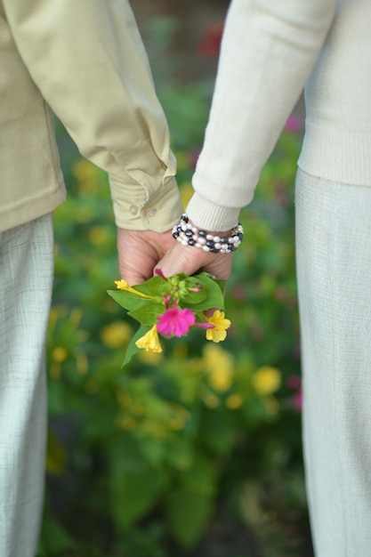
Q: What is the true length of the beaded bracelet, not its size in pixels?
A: ~6.7 cm.
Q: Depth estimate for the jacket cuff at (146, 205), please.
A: ~119.6 cm.
